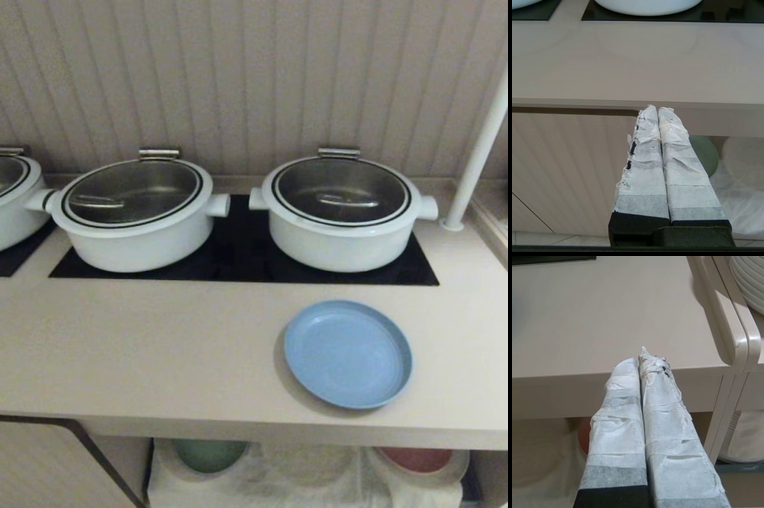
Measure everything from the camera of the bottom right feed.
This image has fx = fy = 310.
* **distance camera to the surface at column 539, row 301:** 449 millimetres
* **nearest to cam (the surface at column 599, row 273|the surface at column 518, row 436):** the surface at column 599, row 273
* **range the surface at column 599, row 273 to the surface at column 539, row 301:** 112 millimetres
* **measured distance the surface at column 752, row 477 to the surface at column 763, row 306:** 530 millimetres
